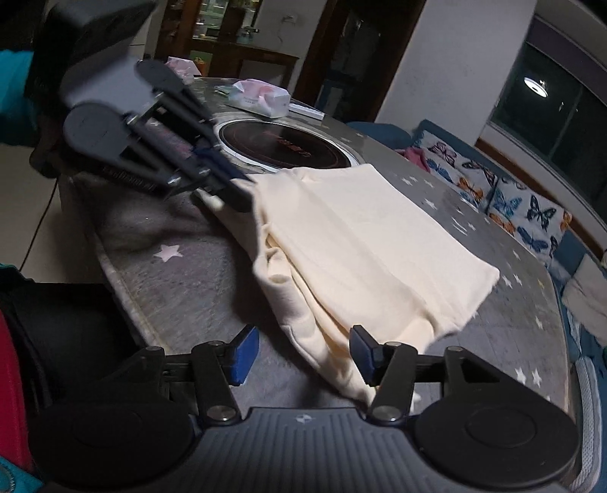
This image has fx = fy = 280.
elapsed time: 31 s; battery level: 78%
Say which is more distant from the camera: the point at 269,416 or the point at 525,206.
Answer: The point at 525,206.
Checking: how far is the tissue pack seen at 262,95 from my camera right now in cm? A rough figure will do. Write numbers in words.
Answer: Fifty-one centimetres.
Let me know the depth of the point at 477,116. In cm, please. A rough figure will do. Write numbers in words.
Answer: One hundred fifty-three centimetres.
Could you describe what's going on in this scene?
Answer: Two black grippers are at a table covered with a grey, star-patterned cloth, and one of them is at the edge of a cream piece of fabric. Behind the table there is blue seating with patterned cushions, along with a window and some wooden furniture.
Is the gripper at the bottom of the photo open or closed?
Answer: Open
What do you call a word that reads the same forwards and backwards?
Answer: A word that reads the same in both directions is called a palindrome.
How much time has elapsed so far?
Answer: 31 seconds have elapsed.
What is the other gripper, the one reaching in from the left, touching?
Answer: The cream-coloured cloth
